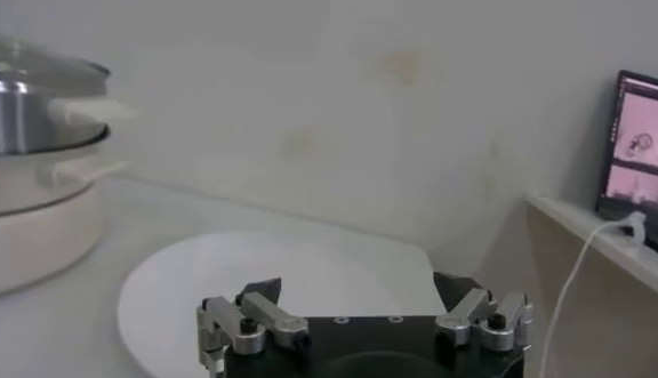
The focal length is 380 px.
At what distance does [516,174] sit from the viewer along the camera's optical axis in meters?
0.720

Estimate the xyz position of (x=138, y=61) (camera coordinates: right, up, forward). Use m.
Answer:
(-0.336, 0.226, 0.679)

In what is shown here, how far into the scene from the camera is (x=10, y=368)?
314 millimetres

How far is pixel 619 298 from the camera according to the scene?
74.9cm

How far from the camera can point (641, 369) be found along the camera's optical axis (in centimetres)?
79.2

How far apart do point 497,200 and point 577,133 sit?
193 mm

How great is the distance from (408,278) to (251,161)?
35.7cm

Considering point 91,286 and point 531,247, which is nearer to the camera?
point 91,286

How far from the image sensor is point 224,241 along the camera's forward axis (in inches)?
21.47

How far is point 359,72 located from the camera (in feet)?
2.202

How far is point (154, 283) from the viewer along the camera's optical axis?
0.424m

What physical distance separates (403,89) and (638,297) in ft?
2.126

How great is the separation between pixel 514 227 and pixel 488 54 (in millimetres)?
344

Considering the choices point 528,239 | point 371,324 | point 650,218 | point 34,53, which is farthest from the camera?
point 528,239

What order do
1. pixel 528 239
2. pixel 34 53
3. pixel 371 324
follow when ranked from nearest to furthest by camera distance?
pixel 371 324 < pixel 34 53 < pixel 528 239

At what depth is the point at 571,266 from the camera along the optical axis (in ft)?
2.520

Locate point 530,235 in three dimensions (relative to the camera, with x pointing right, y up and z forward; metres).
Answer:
(0.415, -0.096, 0.754)

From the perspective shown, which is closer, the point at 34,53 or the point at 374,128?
the point at 34,53

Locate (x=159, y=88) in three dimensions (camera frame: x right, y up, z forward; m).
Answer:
(-0.305, 0.181, 0.689)

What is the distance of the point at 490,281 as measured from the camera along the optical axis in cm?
78.0

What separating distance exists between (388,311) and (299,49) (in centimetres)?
45.8

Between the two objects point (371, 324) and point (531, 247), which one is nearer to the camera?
point (371, 324)

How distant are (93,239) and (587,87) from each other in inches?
32.81
